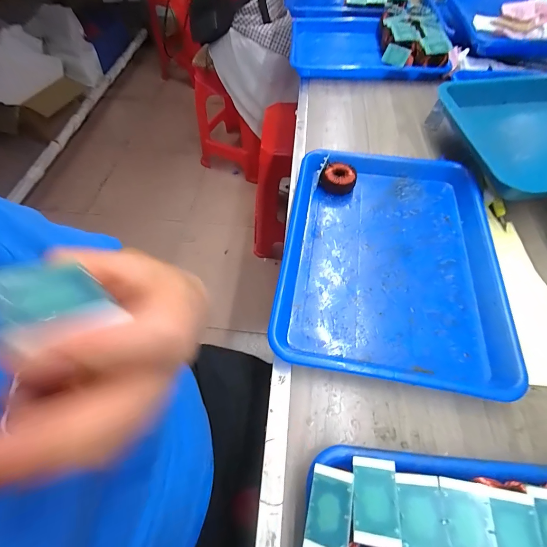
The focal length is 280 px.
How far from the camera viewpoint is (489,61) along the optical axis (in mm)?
586

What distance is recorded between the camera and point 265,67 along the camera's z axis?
1024 mm

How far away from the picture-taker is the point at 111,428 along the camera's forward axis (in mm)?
85

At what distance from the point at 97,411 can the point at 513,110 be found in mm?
692

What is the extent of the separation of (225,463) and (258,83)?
121.0 cm

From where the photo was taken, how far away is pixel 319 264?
1.201 feet

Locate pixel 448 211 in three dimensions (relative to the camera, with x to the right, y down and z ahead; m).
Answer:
(0.249, -0.088, 0.402)

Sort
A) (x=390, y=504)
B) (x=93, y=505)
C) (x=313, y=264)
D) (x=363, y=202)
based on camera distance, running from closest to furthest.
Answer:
(x=390, y=504) → (x=93, y=505) → (x=313, y=264) → (x=363, y=202)

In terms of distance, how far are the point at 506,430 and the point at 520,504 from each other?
0.292 ft

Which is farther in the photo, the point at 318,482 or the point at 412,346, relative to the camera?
the point at 412,346

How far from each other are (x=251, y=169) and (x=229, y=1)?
2.111 feet

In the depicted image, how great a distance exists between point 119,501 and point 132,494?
11mm

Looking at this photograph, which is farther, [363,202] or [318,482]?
[363,202]

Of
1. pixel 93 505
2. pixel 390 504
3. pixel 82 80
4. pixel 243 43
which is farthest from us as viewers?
pixel 82 80

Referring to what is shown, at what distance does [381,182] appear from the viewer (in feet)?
1.438

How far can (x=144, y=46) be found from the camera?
2055mm

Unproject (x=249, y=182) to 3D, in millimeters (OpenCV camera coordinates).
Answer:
(-126, -489, 1517)

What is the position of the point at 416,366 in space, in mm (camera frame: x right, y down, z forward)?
(147, 96, 293)

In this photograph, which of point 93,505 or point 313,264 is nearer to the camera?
point 93,505

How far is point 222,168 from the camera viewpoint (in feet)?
5.019

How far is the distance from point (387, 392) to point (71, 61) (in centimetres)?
231.1

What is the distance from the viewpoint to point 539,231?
1.251 feet

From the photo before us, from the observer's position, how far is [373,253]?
14.71 inches
